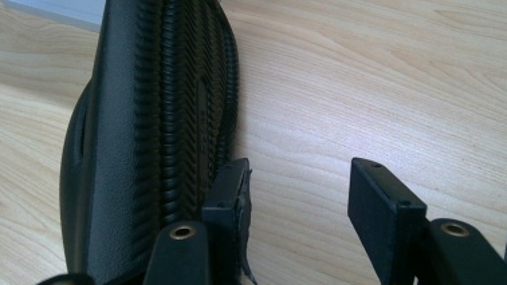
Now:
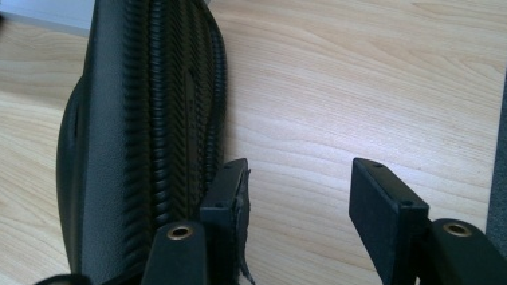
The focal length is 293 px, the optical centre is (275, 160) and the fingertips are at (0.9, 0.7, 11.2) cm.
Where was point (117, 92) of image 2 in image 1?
[128, 97]
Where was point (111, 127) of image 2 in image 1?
[122, 133]
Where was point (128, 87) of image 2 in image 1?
[139, 91]
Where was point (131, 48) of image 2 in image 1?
[143, 48]
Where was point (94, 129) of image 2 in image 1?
[103, 135]
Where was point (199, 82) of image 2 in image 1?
[211, 90]
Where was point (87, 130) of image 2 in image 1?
[96, 138]
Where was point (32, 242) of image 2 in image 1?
[32, 247]
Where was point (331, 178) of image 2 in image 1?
[343, 195]
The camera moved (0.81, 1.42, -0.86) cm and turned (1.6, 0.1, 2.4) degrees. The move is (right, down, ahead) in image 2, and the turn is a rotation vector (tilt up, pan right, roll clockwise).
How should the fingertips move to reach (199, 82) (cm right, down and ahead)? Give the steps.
Match in image 1: (211, 90)
Lens distortion: small
Without the rotation = (211, 90) rotated by (-1.6, -0.1, -2.4) degrees = (208, 101)
Disparity in y = 101 - 82 = 19 px
Pixels from centre = 101 - 160 = -59 px
Depth = (focal length * move down - pixels from centre * move ahead) / disparity = (293 * 1.42 - (-59) * (-0.86)) / 19 = (416.06 - 50.74) / 19 = 365.32 / 19 = 19.2 cm
Right of the camera = (x - centre x) * depth / focal length = (199 - 275) * 19.2 / 293 = -5.0 cm
Down from the camera = (y - centre y) * depth / focal length = (82 - 160) * 19.2 / 293 = -5.1 cm
Offset = (right, down, depth) - fingertips = (-5.0, -5.1, 19.2) - (0.9, 0.7, 11.2) = (-5.9, -5.8, 8.0) cm
Would the fingertips close on that exact spot? no
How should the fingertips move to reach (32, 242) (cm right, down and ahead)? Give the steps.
Match in image 1: (32, 247)
Lens distortion: small
Without the rotation = (32, 247) rotated by (-1.6, -0.1, -2.4) degrees = (33, 266)
Disparity in y = 266 - 242 = 24 px
Pixels from centre = 266 - 160 = 106 px
Depth = (focal length * move down - pixels from centre * move ahead) / disparity = (293 * 1.42 - 106 * (-0.86)) / 24 = (416.06 - (-91.16)) / 24 = 507.22 / 24 = 21.1 cm
Right of the camera ~ -17.7 cm
Down from the camera ~ 6.0 cm
Offset = (right, down, depth) - fingertips = (-17.7, 6.0, 21.1) - (0.9, 0.7, 11.2) = (-18.6, 5.3, 9.9) cm
Would the fingertips close on that exact spot? no
